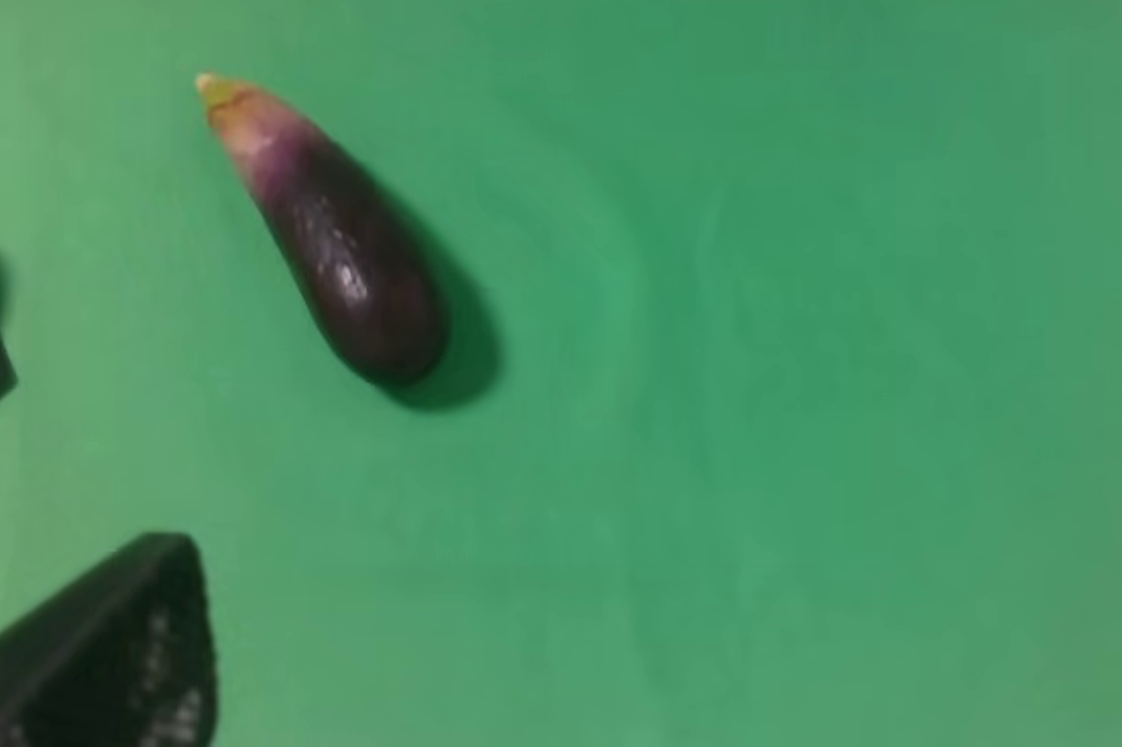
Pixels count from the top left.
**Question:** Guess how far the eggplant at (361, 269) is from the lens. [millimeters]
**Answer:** Roughly 407 mm

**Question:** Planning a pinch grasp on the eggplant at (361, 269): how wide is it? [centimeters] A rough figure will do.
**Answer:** Roughly 4 cm

